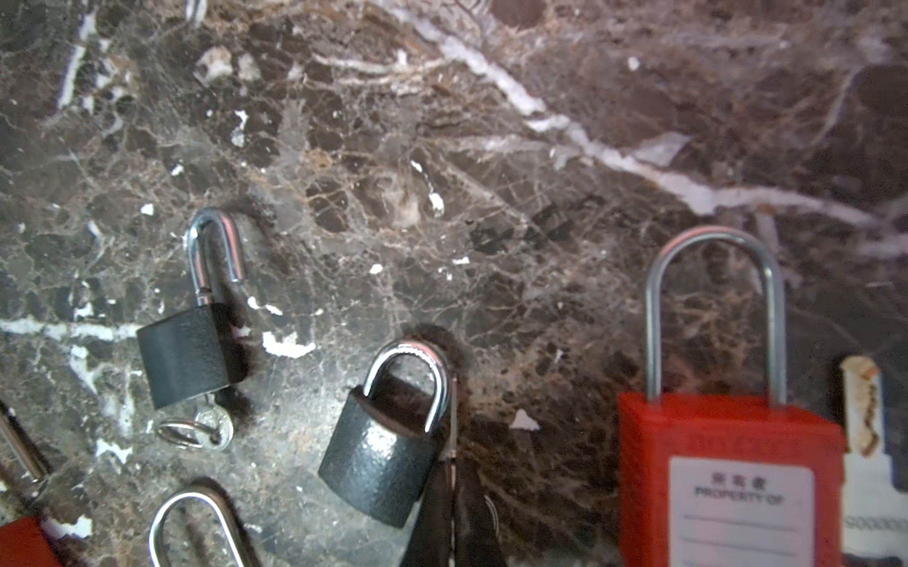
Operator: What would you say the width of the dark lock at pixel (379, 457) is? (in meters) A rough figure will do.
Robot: 0.03 m
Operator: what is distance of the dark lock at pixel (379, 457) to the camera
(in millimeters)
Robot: 95 mm
